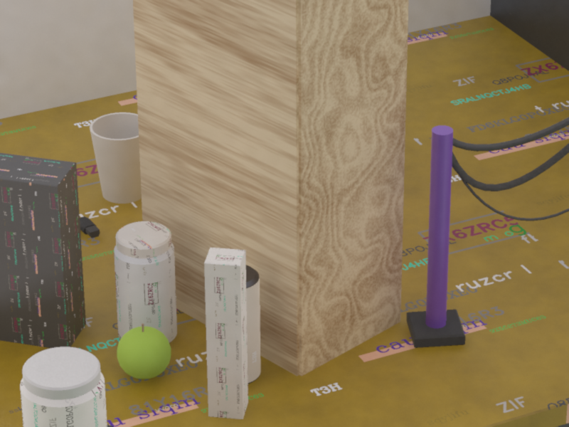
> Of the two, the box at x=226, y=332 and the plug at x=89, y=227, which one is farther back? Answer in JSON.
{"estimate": "plug"}
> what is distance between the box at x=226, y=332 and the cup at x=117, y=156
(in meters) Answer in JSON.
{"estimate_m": 0.51}
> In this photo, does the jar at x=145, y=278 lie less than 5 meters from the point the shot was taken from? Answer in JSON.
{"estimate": true}
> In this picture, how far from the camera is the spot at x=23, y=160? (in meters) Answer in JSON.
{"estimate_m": 2.39}
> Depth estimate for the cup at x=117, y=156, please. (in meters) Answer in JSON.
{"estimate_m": 2.71}
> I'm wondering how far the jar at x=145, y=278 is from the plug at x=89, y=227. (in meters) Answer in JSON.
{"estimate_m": 0.30}
